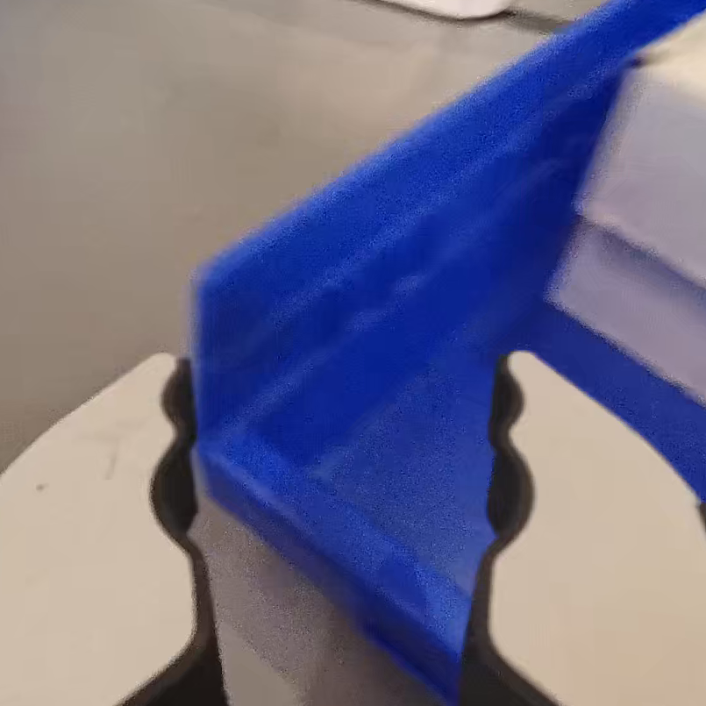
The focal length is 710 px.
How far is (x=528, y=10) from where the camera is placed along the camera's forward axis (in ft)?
1.636

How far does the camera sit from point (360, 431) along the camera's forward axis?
25.8 centimetres

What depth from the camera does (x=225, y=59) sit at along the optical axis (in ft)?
1.436

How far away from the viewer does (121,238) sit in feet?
1.073

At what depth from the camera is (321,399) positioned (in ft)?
0.755

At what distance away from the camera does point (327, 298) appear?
8.16 inches
